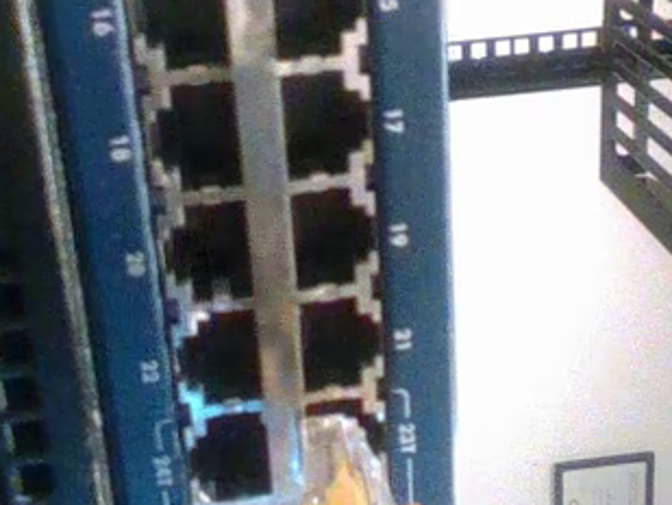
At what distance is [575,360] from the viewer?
3.792m

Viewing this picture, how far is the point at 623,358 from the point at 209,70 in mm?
3770

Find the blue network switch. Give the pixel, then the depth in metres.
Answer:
(407, 103), 0.151 metres

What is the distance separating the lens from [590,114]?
10.877 feet

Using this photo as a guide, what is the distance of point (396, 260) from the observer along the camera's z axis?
158mm

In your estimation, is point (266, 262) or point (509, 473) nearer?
point (266, 262)

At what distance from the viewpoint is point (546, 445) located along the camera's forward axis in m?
3.906

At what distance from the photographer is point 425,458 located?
0.554 ft

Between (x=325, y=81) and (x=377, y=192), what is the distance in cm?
1.5

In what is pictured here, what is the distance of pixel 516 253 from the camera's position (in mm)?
3585

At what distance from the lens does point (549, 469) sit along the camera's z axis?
12.950 ft

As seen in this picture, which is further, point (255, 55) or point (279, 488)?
point (279, 488)

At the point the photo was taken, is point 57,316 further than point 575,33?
No

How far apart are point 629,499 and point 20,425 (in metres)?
4.150

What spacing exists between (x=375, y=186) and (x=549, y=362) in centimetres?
369.3

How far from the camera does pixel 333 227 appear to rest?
6.16 inches

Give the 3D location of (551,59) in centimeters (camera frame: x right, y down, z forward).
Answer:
(14.7, -13.2, 90.8)

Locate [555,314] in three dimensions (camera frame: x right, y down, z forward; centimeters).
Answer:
(61.3, 17.3, 367.6)
